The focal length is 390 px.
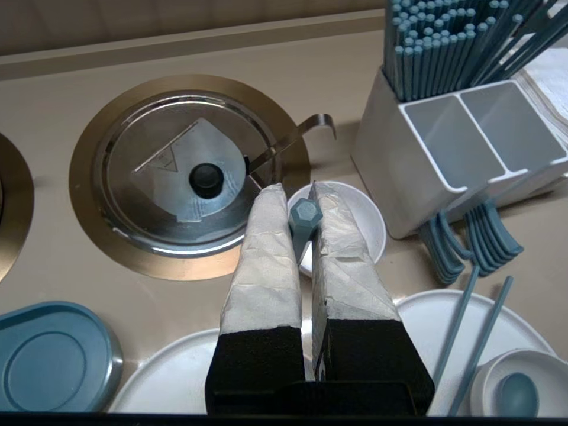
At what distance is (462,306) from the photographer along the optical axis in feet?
1.421

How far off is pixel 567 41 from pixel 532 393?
0.401 meters

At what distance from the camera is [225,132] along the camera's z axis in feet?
1.689

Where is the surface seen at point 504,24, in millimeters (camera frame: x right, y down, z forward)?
(181, -155, 327)

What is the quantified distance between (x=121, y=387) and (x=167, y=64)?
0.430m

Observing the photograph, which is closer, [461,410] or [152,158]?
[461,410]

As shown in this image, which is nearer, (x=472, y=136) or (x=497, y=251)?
(x=472, y=136)

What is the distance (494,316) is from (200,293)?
32.7 centimetres

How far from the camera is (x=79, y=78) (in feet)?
1.728

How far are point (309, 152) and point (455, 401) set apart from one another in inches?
13.13

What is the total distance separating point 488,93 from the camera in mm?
416

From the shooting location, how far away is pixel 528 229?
20.26 inches

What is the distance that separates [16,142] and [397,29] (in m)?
0.464

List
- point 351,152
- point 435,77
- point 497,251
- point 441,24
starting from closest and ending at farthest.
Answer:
point 441,24
point 435,77
point 497,251
point 351,152

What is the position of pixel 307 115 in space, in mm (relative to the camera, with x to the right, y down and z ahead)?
(32, -138, 549)

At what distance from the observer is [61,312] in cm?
36.6

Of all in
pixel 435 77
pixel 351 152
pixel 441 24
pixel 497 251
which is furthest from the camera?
pixel 351 152

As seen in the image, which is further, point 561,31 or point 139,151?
point 139,151

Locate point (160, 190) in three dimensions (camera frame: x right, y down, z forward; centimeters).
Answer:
(-15.2, -2.7, 46.6)

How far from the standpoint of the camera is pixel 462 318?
1.449 ft

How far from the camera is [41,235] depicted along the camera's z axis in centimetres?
42.9

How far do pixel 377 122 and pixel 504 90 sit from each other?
0.137 meters

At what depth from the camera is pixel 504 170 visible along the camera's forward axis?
365mm
